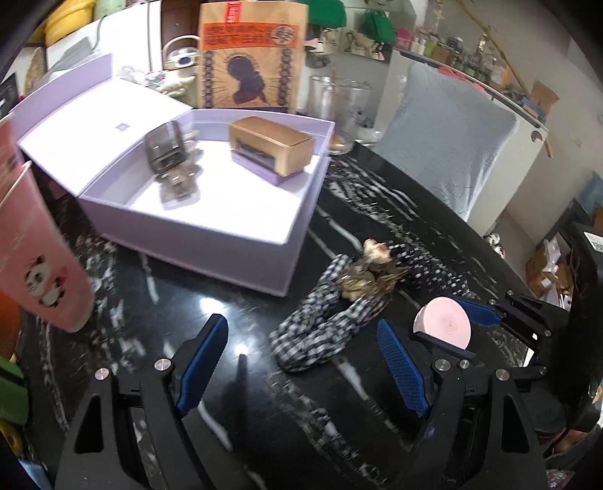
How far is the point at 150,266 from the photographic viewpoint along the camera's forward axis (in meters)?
0.177

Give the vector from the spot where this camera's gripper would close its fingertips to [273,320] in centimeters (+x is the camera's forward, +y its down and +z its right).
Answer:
(3.2, 1.3, -2.0)

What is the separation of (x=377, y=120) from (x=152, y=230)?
6.053 ft

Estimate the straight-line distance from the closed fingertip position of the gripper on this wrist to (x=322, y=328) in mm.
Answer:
22

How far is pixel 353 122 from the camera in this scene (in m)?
0.274

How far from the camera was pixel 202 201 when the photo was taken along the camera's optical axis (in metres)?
0.228

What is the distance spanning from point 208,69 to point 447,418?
40.9 centimetres

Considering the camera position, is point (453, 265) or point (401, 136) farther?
point (401, 136)

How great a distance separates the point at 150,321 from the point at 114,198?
158mm

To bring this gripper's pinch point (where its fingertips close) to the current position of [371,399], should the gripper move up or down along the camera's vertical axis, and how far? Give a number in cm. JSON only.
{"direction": "down", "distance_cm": 6.4}

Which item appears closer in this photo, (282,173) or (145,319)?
(145,319)

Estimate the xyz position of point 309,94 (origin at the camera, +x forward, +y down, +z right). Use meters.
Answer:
(0.259, -0.219, 0.013)

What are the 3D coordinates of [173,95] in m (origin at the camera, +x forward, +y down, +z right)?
(0.352, -0.343, -0.272)

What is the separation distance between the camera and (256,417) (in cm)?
11.9

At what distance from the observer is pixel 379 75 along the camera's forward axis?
1.542 metres

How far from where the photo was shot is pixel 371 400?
0.431 ft

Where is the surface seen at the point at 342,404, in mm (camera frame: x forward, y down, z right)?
(129, 99, 28)

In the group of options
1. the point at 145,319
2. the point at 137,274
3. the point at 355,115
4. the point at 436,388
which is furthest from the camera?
the point at 355,115

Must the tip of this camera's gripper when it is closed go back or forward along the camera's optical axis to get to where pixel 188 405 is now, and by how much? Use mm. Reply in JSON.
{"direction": "back", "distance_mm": 70}

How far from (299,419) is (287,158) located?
224 mm

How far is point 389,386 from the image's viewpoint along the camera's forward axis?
0.137 metres

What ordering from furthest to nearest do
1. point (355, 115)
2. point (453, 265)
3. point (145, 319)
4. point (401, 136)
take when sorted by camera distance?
point (401, 136)
point (355, 115)
point (453, 265)
point (145, 319)

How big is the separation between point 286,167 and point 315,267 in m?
0.110

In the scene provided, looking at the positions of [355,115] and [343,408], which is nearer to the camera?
[343,408]

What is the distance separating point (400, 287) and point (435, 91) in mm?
805

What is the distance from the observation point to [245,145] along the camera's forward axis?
9.63 inches

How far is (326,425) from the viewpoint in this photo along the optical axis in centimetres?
11.9
